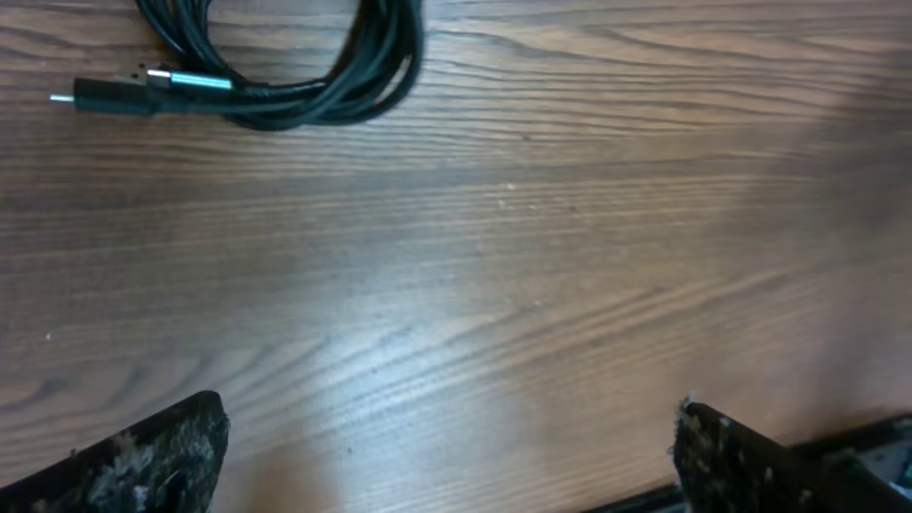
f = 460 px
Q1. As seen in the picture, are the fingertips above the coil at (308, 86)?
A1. no

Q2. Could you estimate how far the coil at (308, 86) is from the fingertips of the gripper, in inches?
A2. around 6.4 inches

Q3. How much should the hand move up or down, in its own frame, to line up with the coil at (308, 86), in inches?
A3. 2.0 inches up

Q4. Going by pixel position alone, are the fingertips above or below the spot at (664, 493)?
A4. above

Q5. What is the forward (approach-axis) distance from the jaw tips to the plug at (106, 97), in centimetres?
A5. around 9.8 centimetres

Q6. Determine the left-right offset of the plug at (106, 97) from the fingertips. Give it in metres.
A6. 0.122 metres to the left

